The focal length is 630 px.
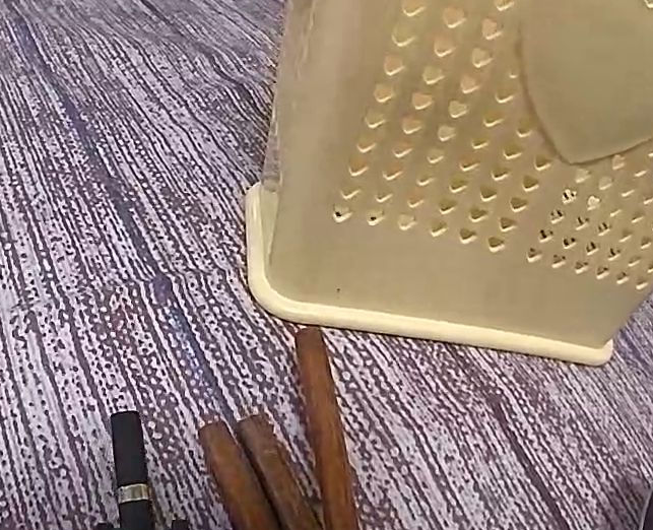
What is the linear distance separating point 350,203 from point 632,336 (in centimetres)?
14.0

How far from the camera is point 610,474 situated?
17.1 centimetres

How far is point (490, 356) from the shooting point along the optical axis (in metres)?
0.189

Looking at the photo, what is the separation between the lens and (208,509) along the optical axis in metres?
0.127

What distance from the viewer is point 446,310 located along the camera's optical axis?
7.17 inches

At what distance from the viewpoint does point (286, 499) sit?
13.0cm

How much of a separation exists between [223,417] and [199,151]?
0.114 metres

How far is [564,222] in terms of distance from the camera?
0.527 ft

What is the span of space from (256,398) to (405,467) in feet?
0.137

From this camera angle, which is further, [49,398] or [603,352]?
[603,352]

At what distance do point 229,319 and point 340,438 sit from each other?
5.0 centimetres

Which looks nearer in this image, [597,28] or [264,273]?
[597,28]

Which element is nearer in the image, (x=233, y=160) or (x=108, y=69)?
(x=233, y=160)

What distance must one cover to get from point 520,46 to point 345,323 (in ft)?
0.299

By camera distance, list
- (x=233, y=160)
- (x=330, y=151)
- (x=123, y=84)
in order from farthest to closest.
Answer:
(x=123, y=84) > (x=233, y=160) > (x=330, y=151)

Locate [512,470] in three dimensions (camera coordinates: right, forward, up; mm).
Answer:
(54, 161, -53)

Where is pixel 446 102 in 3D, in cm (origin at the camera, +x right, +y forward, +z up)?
(2.8, 13.2, 3.6)

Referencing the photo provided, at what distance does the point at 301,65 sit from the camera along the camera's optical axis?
0.138 m

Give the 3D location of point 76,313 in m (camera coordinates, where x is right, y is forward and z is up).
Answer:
(-0.065, 0.154, -0.012)

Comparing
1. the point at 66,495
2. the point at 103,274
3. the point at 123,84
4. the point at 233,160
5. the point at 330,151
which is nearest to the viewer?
the point at 66,495

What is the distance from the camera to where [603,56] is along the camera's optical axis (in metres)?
0.124

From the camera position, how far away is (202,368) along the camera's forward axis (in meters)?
0.154

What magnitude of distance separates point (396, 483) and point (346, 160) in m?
0.077
